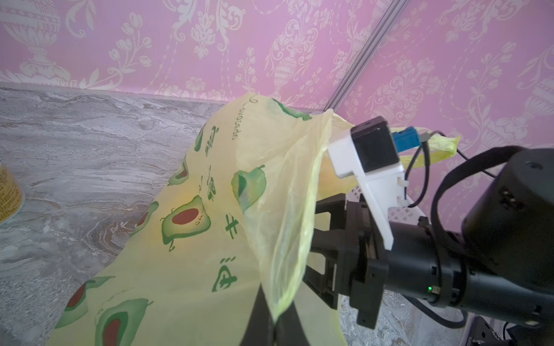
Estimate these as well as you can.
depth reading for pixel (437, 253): 6.0 in
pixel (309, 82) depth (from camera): 29.0 in
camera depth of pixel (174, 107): 18.7 in
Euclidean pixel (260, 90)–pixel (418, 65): 20.9 in
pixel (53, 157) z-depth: 11.6 in
